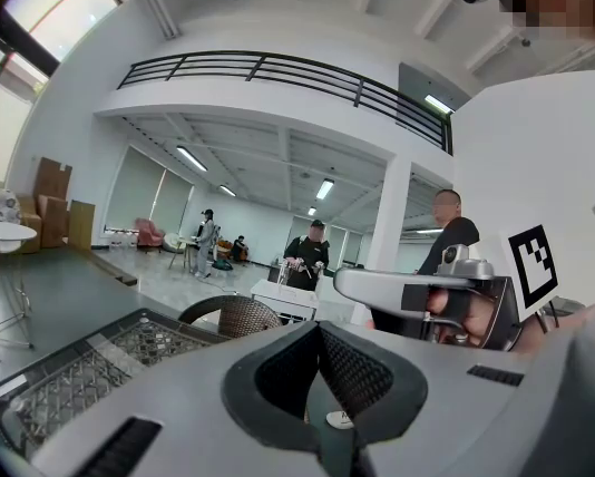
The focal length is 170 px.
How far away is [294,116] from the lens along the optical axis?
1.513 meters

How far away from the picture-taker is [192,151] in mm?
3239

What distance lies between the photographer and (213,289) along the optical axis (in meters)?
2.959

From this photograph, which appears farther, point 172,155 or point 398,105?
point 172,155

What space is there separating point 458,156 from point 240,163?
3999 millimetres

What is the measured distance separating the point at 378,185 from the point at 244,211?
3.784 metres

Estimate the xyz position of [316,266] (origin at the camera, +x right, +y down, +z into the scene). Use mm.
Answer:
(234, 347, 2011)

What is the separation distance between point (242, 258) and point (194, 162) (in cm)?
287.1

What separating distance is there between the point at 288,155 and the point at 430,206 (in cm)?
292.7

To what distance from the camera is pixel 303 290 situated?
189.1 cm

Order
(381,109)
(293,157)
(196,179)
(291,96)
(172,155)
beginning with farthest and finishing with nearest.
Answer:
(196,179) → (172,155) → (293,157) → (381,109) → (291,96)

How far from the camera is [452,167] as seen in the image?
158.4 centimetres

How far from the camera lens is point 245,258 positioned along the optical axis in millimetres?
4953

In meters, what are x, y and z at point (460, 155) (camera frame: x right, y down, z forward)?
(2.096, -1.109, 1.478)

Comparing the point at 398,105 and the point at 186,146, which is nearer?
the point at 398,105

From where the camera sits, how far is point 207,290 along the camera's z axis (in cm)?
284.7

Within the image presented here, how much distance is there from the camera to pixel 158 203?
403.1 cm

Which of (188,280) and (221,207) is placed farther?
(221,207)

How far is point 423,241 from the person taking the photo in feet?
13.086

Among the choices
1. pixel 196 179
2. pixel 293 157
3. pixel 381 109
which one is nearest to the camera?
pixel 381 109

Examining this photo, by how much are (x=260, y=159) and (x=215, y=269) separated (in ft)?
9.752

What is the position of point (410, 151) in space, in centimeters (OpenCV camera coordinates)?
(128.2, -102.4, 155.9)

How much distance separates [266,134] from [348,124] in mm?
1279
